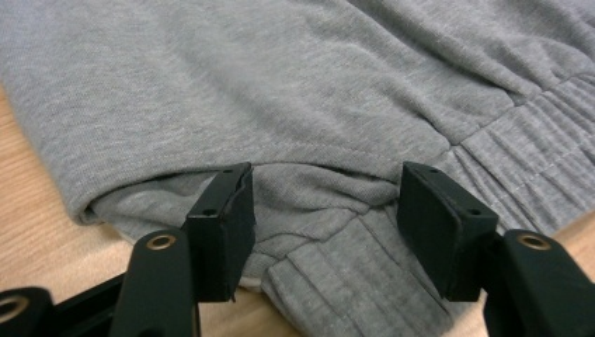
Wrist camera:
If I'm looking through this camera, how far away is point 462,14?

15.0 cm.

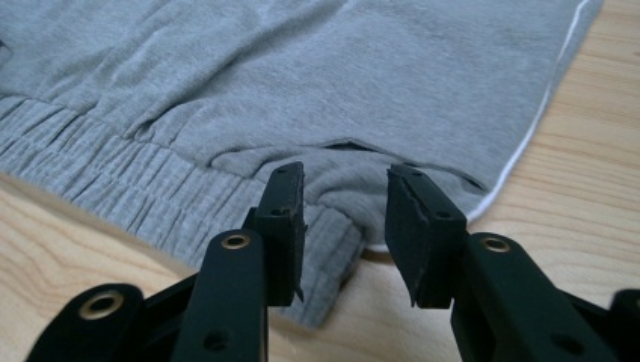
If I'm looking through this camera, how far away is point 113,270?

13.9 cm.

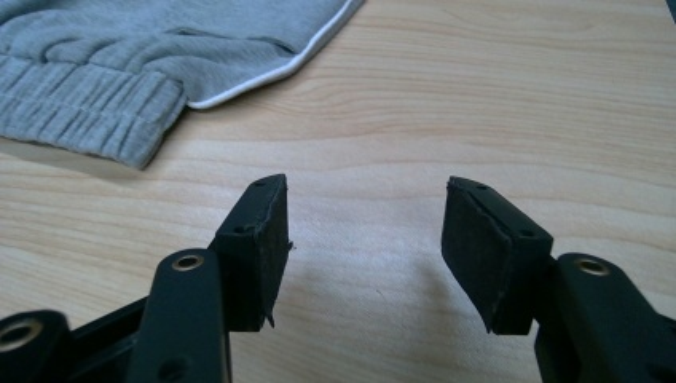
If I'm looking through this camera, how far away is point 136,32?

16.9 cm.

